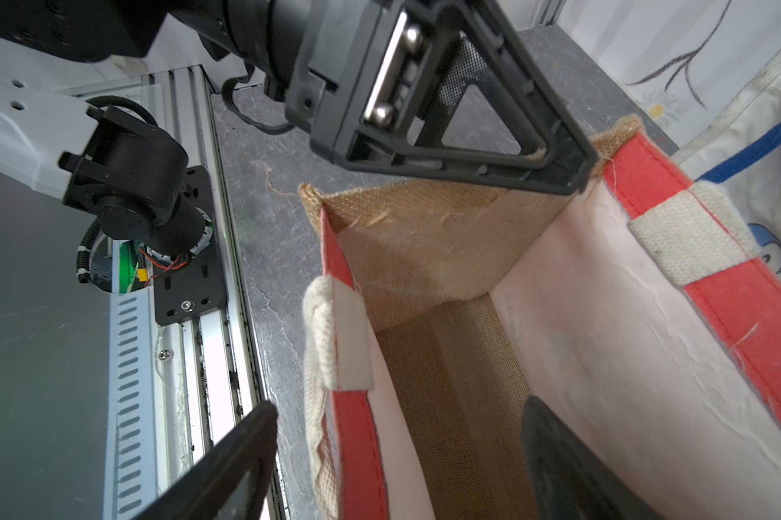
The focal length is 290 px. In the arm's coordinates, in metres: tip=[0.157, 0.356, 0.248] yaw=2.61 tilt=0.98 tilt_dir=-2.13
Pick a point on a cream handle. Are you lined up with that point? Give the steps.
Cream handle: pixel (333, 334)
Spot straight below the gripper: (383, 426)
Gap right in the picture ≈ -0.024 m
Gap up in the picture ≈ 0.025 m
Picture right, in the arm's axes = (cos(yaw), sin(yaw)) = (cos(2.61), sin(2.61)) = (-0.862, 0.507)
Picture up, in the arm's axes = (-sin(yaw), cos(yaw)) = (-0.507, -0.862)
Move = gap right · picture right + gap up · picture up = -0.024 · (-0.862, 0.507) + 0.025 · (-0.507, -0.862) = (0.008, -0.034) m
Goal = tip + move = (0.157, 0.356) + (0.008, -0.034) = (0.165, 0.322) m
Length of the move = √(0.008² + (-0.034)²) = 0.035 m
Lined up (within 0.02 m)? 0.035 ≥ 0.02, so no
